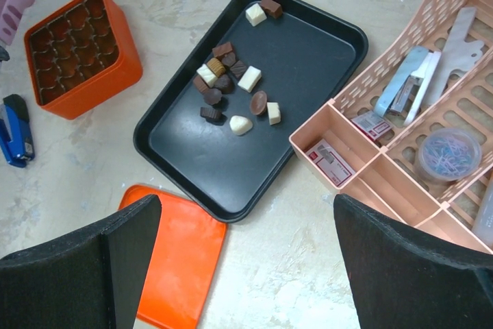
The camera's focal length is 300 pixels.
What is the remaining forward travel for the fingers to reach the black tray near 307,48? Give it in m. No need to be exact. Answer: The black tray near 307,48 is 0.36 m ahead.
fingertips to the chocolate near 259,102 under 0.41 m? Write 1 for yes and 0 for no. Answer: 1
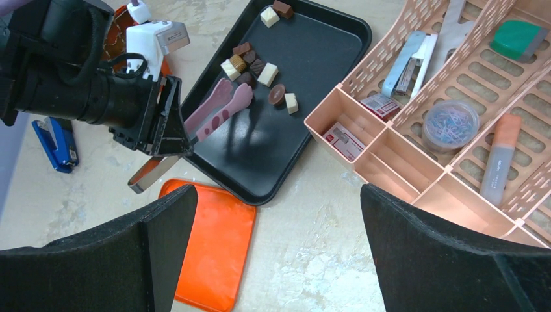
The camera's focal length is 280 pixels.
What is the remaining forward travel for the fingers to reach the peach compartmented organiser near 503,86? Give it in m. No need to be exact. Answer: The peach compartmented organiser near 503,86 is 0.24 m ahead.
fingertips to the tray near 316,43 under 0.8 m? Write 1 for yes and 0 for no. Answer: 1
